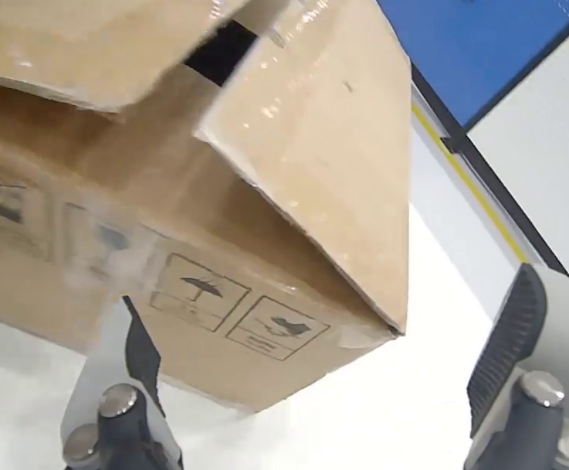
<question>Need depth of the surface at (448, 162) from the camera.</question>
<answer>2.248 m</answer>
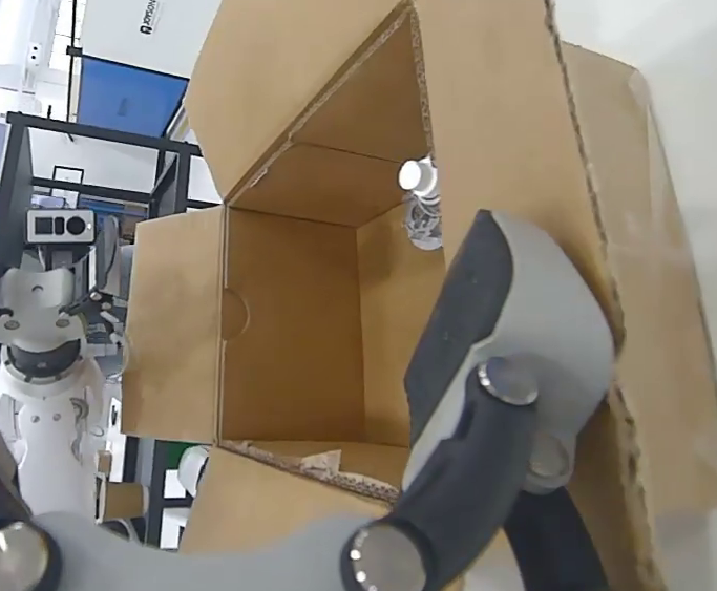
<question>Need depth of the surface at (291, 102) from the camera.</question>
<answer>0.342 m</answer>
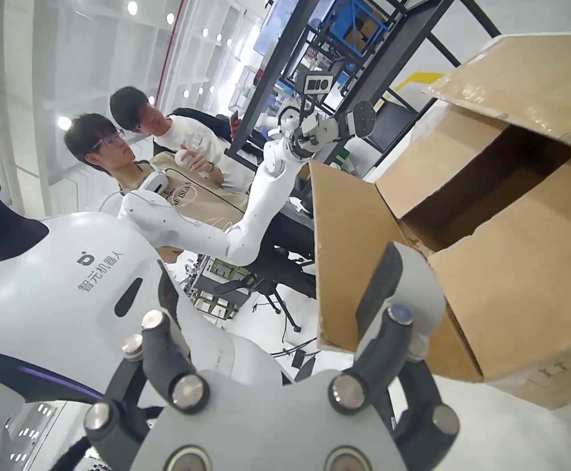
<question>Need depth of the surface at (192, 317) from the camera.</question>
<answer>0.458 m</answer>
